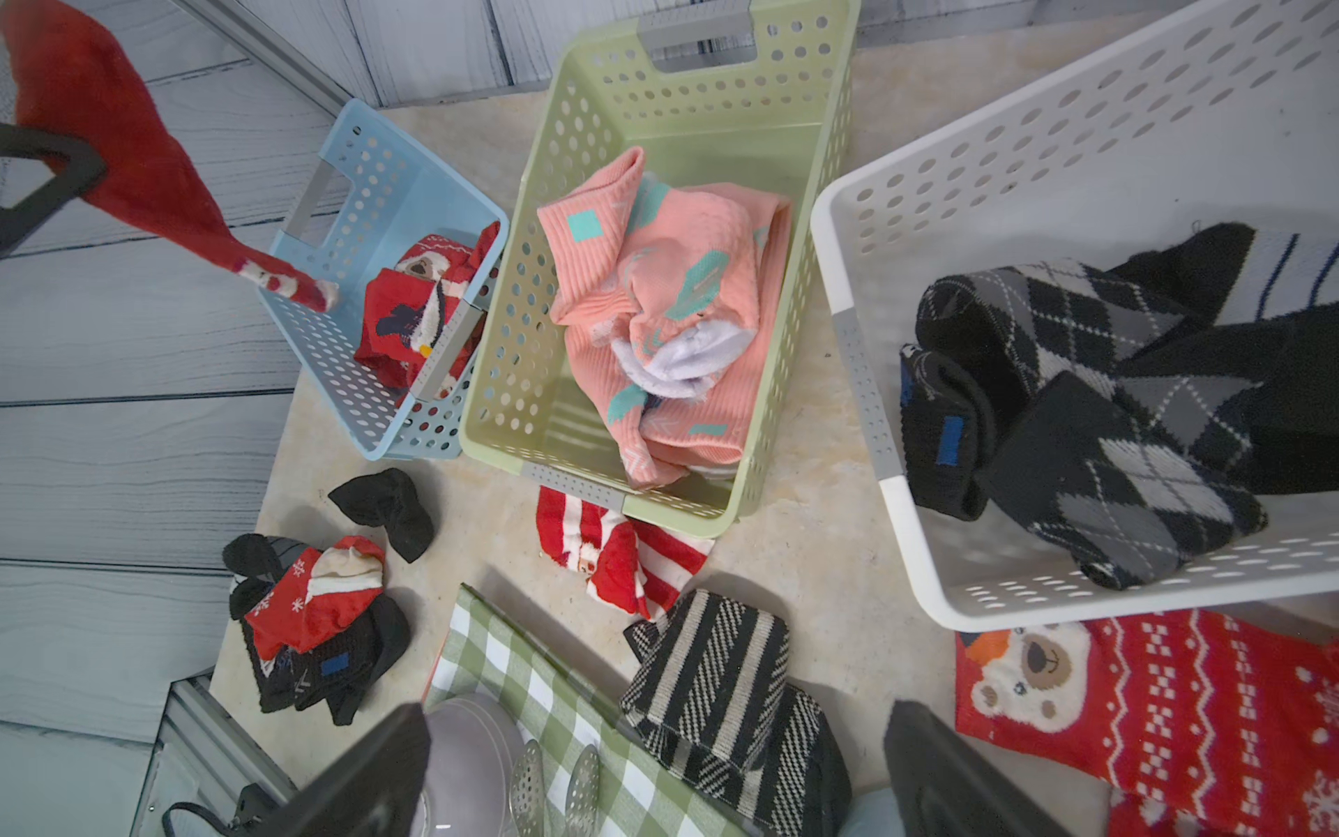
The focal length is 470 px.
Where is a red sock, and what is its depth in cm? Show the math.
Location: (328, 588)
Edges: (287, 570), (345, 628)
Size in the image = √((345 - 287)² + (628 - 570)²) = 82 px
True size ≈ 8.0 cm
Depth = focal length · true size / size in the image = 470 · 8.0 / 82 = 45.9 cm
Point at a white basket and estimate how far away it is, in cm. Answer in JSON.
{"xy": [1183, 132], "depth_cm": 24.3}
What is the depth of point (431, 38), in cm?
46.6
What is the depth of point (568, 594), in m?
0.371
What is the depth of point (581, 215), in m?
0.279
